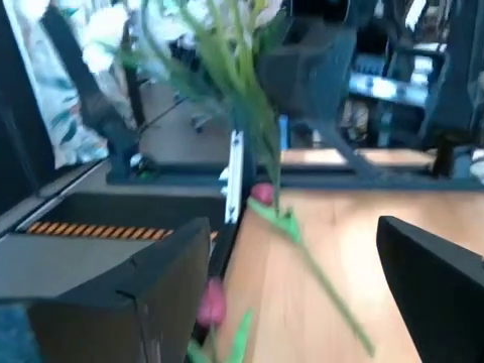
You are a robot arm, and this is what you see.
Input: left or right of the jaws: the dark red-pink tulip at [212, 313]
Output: left
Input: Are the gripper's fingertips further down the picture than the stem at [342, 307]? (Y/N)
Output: N
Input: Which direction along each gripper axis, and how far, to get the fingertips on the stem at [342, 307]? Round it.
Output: right by 8 centimetres, down by 20 centimetres, forward by 18 centimetres
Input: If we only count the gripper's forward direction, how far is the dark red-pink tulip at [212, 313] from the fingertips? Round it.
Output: ~17 centimetres
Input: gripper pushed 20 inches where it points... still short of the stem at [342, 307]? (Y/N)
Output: N
